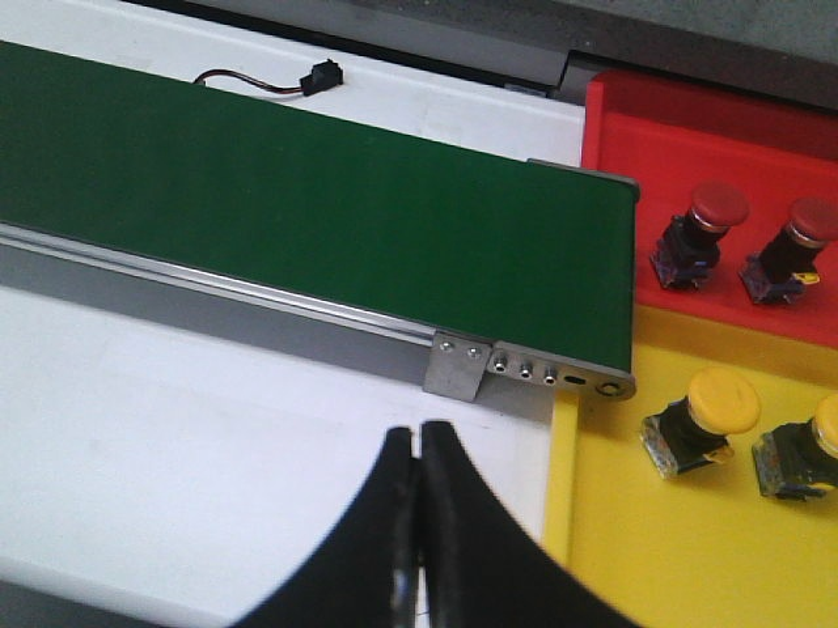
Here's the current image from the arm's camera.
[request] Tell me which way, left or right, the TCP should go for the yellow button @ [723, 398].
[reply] right
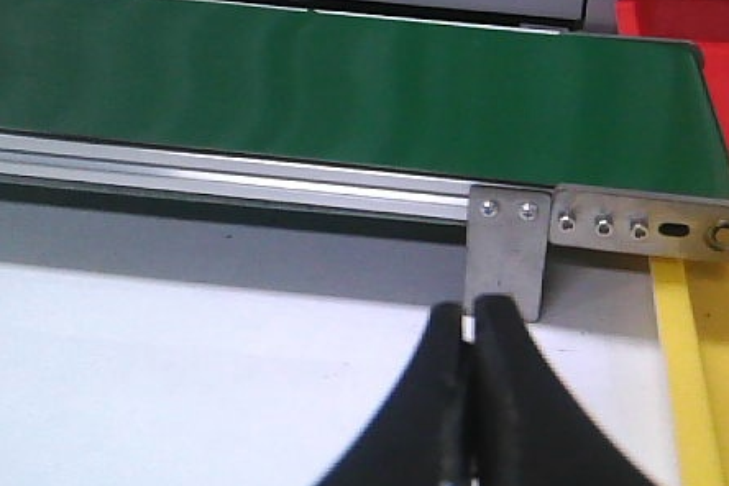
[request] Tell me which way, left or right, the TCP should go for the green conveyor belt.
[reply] left
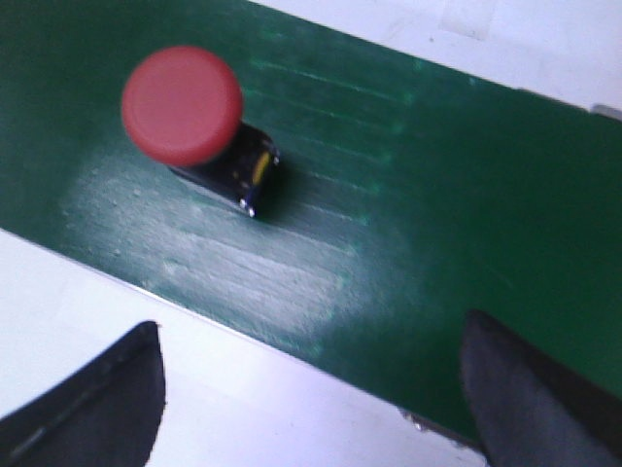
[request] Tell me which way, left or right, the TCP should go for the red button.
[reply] left
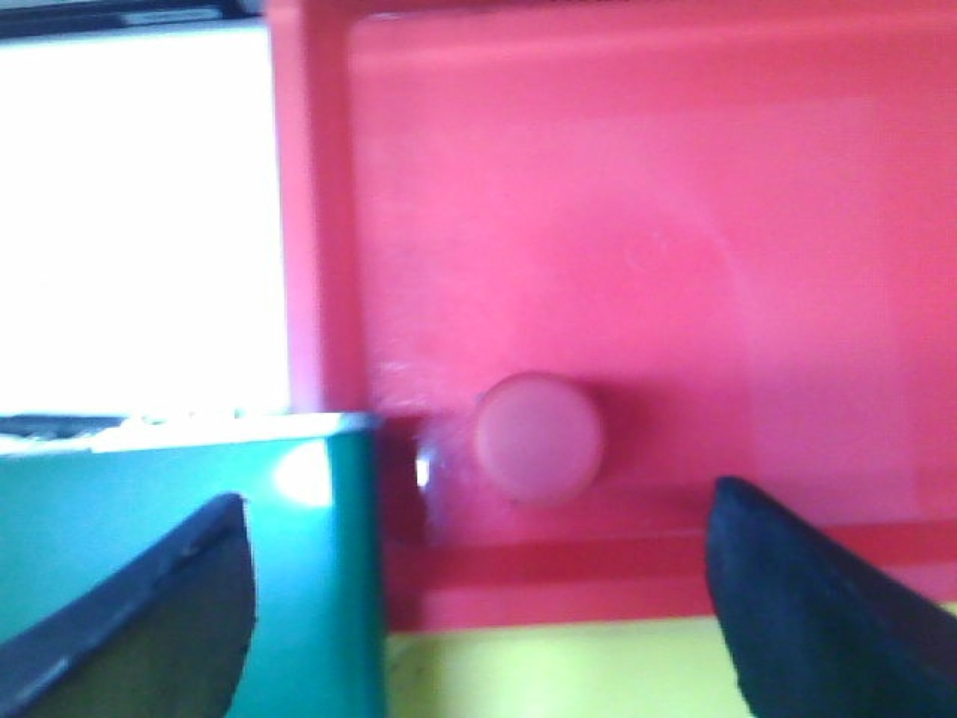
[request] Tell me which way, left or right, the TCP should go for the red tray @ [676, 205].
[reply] right
